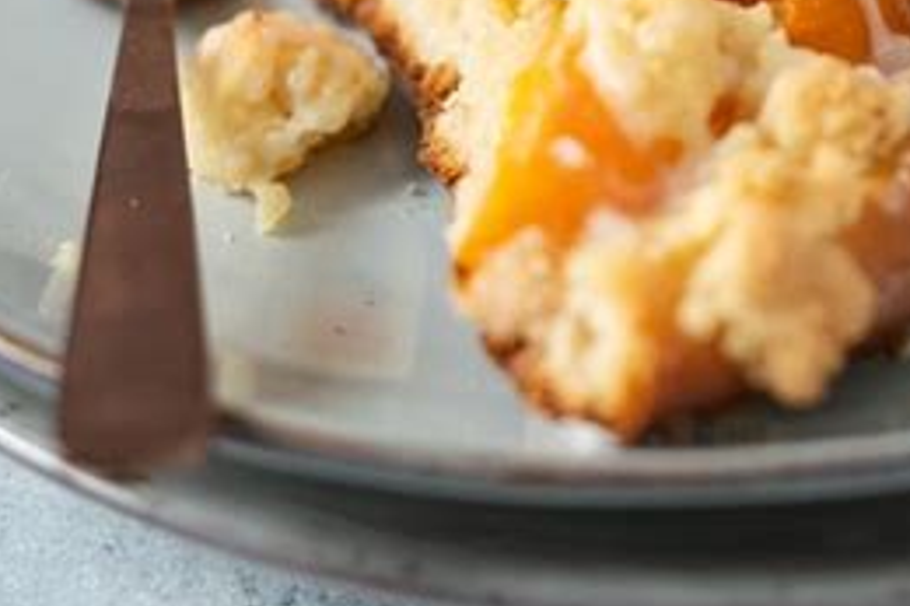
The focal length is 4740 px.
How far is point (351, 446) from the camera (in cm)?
40.3
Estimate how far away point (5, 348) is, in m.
0.419
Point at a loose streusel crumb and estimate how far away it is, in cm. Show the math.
Location: (274, 103)
Edge pixels: (194, 169), (355, 36)
Span in pixels = sqrt((355 - 194)^2 + (169 - 36)^2) = 209 px
Real span ≈ 2.0 cm
Depth = focal length * real span / span in pixels = 4740 * 2.0 / 209 = 45.4 cm
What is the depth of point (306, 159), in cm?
45.5
